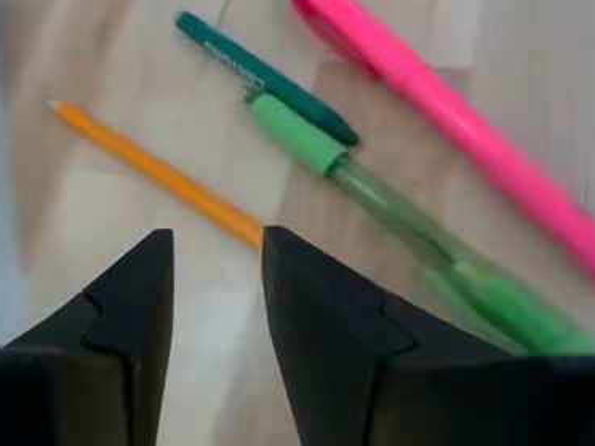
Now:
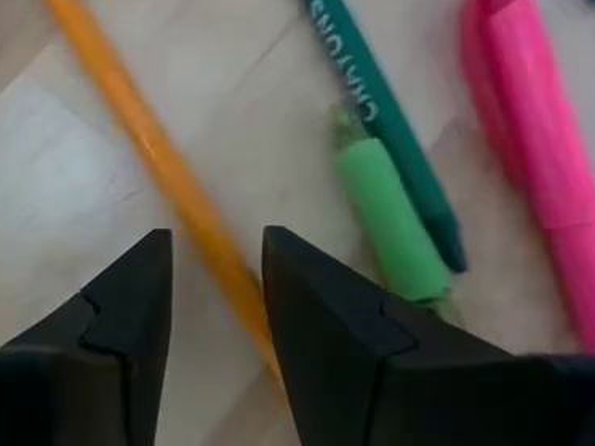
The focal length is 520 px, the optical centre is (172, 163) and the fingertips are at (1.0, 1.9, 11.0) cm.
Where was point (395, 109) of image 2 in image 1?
[276, 74]
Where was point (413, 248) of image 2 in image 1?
[314, 143]
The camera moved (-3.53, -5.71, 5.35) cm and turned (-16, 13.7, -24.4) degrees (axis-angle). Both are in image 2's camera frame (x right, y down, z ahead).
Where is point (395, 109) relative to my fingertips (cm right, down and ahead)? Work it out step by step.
In image 1: (276, 74)
Lens distortion: small
Without the rotation = (276, 74) rotated by (16, -13.7, 24.4) degrees = (217, -49)
Shift in x = 217 - 395 = -178 px
Pixels from centre = 217 - 172 = 45 px
Depth = (focal length × move right - pixels from centre × move ahead) / shift = (520 × (-3.53) - 45 × 5.35) / (-178) = (-1835.6 - 240.75) / (-178) = -2076.35 / (-178) = 11.7 cm
Right of the camera = (x - centre x) × depth / focal length = (395 - 172) × 11.7 / 520 = 5.0 cm
Down from the camera = (y - centre y) × depth / focal length = (109 - 163) × 11.7 / 520 = -1.2 cm
Offset = (right, down, depth) - fingertips = (5.0, -1.2, 11.7) - (1.0, 1.9, 11.0) = (4.0, -3.1, 0.7) cm
If I closed now, would that point be between the fingertips? no
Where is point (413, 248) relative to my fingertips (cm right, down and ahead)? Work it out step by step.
In image 1: (314, 143)
Lens distortion: small
Without the rotation = (314, 143) rotated by (16, -13.7, 24.4) degrees = (218, 35)
Shift in y = 35 - 248 = -213 px
Pixels from centre = 35 - 163 = -128 px
Depth = (focal length × move down - pixels from centre × move ahead) / shift = (520 × (-5.71) - (-128) × 5.35) / (-213) = (-2969.2 - (-684.8)) / (-213) = -2284.4 / (-213) = 10.7 cm
Right of the camera = (x - centre x) × depth / focal length = (413 - 172) × 10.7 / 520 = 5.0 cm
Down from the camera = (y - centre y) × depth / focal length = (248 - 163) × 10.7 / 520 = 1.7 cm
Offset = (right, down, depth) - fingertips = (5.0, 1.7, 10.7) - (1.0, 1.9, 11.0) = (4.0, -0.2, -0.3) cm
If I closed now, would that point be between the fingertips? maybe
